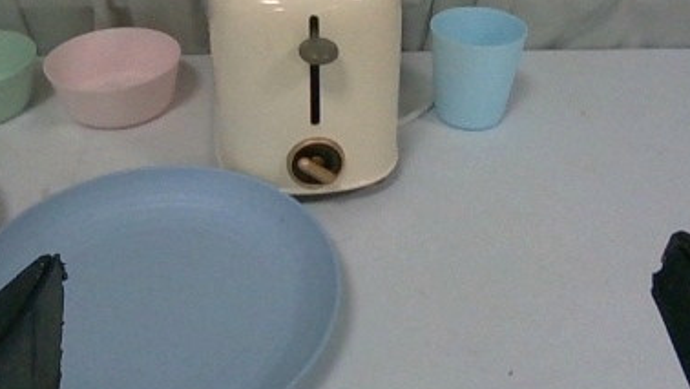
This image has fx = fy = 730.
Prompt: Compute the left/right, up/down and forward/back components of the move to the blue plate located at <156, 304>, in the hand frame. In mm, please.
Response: Roughly 79 millimetres left, 258 millimetres down and 241 millimetres forward.

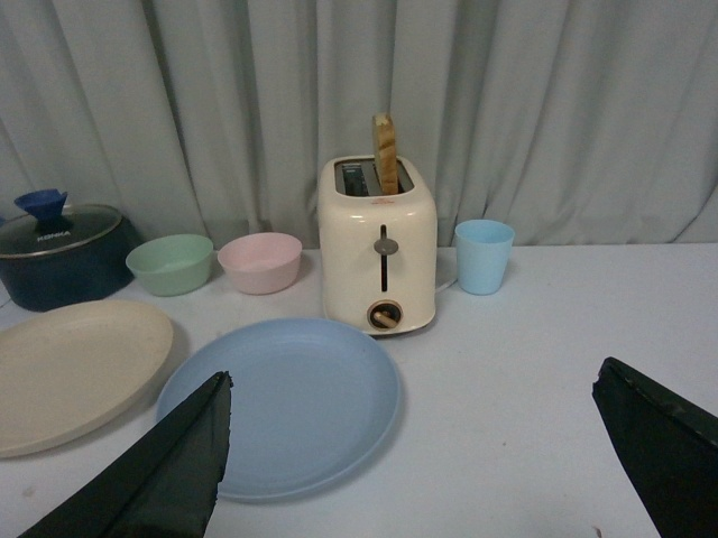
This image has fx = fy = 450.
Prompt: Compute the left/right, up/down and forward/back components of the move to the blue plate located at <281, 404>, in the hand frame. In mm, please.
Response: Roughly 86 millimetres left, 259 millimetres down and 239 millimetres forward.

